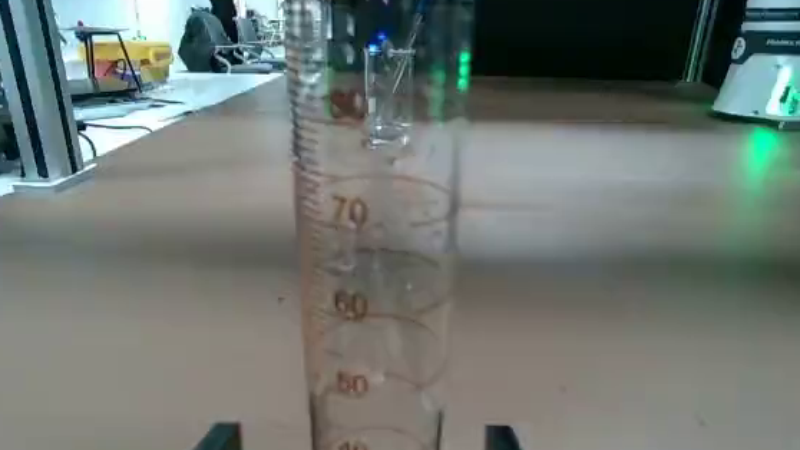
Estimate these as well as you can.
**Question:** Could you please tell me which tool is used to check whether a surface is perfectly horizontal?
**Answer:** A spirit level

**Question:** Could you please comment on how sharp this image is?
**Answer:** The image is somewhat soft and blurry, with little fine detail.

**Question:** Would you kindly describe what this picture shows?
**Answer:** A clear graduated cylinder with orange-brown markings stands on a brown table, with a white machine glowing green to the right and chairs and a yellow box in the background.

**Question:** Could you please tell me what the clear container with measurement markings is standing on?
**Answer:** It is standing on a brown tabletop.

**Question:** How much should the claw move across and up or down to aim at the graduated cylinder @ (372, 283)?
**Answer:** 0.5 cm to the right; 5.4 cm up

